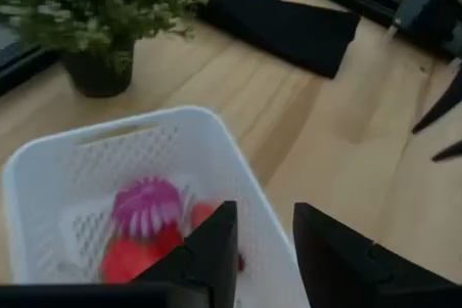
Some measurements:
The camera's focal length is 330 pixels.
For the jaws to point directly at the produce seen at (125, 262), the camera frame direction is down.
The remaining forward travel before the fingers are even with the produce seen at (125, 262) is 8.5cm.
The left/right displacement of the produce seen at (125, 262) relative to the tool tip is 8.2cm to the left.
